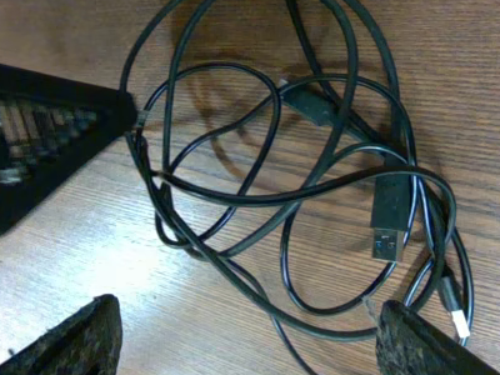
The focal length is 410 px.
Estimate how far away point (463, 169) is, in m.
0.170
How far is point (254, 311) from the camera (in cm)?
24.1
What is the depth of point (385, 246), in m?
0.172
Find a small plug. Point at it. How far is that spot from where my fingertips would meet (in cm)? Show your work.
Where the fingertips would meet: pixel (251, 319), depth ≈ 9.5 cm
Small plug: pixel (449, 288), depth ≈ 17.6 cm
Forward = object depth − fingertip depth = 17.6 − 9.5 = 8.1 cm
Right of the fingertips ≈ 8.6 cm
Down from the fingertips ≈ 1.7 cm
Distance = √(forward² + right² + down²) = √(8.1² + 8.6² + 1.7²) = 11.9 cm
